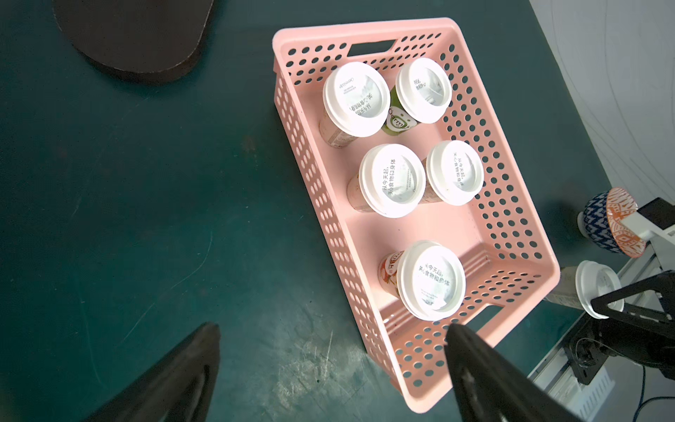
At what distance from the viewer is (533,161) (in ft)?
1.44

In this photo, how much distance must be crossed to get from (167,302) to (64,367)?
7.8cm

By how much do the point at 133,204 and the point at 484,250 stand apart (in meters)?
0.44

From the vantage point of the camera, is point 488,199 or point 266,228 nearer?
point 266,228

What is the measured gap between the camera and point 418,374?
0.22 m

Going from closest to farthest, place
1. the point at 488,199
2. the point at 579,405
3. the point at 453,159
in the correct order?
the point at 453,159 → the point at 488,199 → the point at 579,405

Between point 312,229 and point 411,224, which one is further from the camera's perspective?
point 411,224

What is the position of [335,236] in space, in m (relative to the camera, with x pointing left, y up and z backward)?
(-0.002, -0.030, -0.238)

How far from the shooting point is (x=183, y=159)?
0.797ft

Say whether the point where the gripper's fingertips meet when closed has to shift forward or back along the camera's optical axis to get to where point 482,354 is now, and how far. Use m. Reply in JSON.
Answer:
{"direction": "back", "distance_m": 0.018}

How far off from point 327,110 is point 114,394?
296 millimetres

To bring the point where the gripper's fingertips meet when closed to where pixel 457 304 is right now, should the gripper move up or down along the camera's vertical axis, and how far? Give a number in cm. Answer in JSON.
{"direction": "down", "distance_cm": 4.0}

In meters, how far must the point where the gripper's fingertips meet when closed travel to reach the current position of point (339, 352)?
0.20

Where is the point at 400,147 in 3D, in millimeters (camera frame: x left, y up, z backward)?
(-68, 54, -241)

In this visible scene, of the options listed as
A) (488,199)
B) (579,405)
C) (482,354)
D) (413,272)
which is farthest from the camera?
(579,405)

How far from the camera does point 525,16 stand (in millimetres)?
521

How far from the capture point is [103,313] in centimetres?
20.2

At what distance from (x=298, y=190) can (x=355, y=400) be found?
0.747 feet

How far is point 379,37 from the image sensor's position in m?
0.26

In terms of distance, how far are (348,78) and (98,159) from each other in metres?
0.25

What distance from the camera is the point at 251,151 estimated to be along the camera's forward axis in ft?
0.88

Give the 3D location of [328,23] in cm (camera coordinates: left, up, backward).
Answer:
(0.7, 23.9, -33.3)

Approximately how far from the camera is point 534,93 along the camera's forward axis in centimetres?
47.9

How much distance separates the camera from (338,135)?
26.5 centimetres

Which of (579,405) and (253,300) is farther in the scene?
(579,405)

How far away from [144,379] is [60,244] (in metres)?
0.22

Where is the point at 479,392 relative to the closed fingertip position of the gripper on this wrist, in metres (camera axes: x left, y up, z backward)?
(-0.049, -0.009, 0.015)
